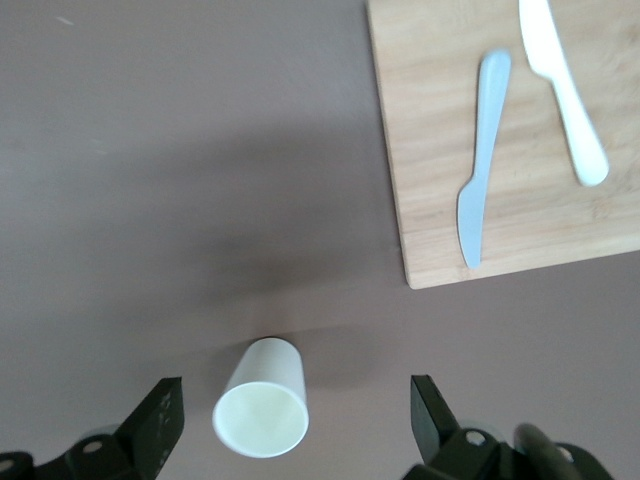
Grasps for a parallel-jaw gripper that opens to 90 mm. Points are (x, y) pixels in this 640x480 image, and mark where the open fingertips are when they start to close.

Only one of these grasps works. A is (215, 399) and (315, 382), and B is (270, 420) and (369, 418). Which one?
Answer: A

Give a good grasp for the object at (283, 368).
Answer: [[215, 388], [316, 405]]

